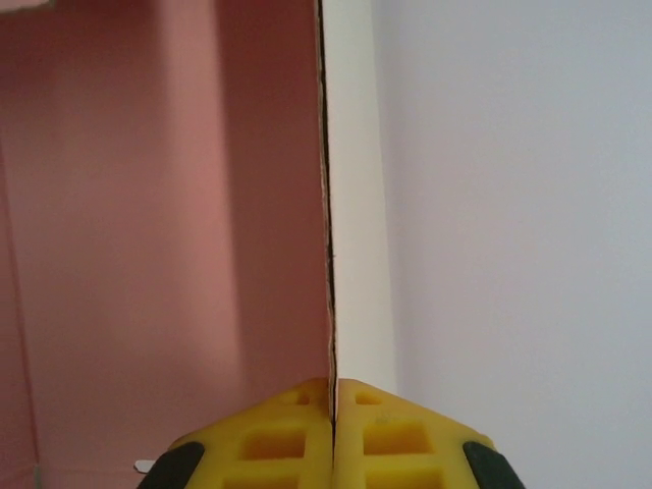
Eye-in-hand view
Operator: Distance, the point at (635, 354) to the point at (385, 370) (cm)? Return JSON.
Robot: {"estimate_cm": 30.0}
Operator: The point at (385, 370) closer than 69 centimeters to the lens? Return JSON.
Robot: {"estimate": true}
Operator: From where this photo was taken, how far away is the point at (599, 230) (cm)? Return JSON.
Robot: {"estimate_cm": 47.4}
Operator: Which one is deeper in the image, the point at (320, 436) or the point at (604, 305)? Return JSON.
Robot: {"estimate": "point at (604, 305)"}
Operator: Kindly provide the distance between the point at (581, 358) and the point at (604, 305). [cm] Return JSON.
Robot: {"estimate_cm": 7.5}
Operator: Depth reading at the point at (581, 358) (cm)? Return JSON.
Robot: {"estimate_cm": 50.2}
